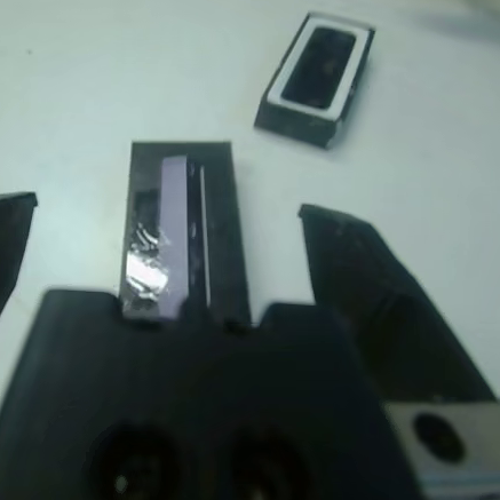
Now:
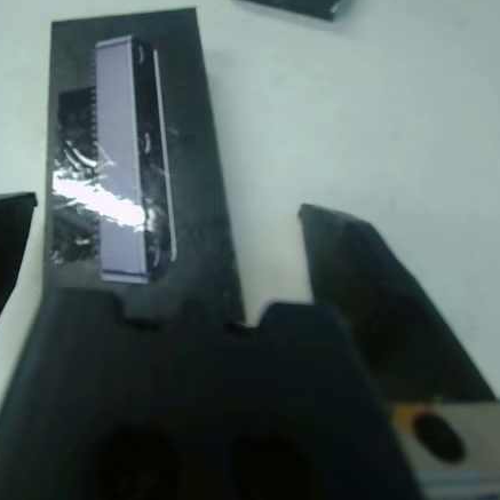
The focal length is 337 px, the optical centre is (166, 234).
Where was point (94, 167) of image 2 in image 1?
[156, 244]
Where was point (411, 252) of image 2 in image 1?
hidden
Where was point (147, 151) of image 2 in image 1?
[193, 236]
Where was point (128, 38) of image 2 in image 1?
[184, 157]
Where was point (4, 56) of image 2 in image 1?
[88, 155]
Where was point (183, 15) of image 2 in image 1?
[222, 145]
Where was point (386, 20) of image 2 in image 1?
[369, 152]
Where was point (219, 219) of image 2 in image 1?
[241, 287]
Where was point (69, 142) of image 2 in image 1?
[140, 225]
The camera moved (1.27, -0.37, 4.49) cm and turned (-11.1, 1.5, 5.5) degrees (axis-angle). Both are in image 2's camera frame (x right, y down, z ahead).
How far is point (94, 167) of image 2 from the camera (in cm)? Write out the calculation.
Same point in image 1: (156, 244)
Lens distortion: small
Without the rotation = (156, 244) rotated by (11.1, -1.5, -5.5) degrees = (145, 180)
Parallax in x = 145 - 94 = 51 px
Pixels from centre = 145 - 166 = -21 px
Depth = (focal length · move right - pixels from centre · move ahead) / parallax = (337 · 1.27 - (-21) · 4.49) / 51 = (427.99 - (-94.29)) / 51 = 522.28 / 51 = 10.2 cm
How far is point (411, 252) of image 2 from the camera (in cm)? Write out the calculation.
Same point in image 1: hidden, so can't triangulate
Estimated depth ≈ 11.8 cm
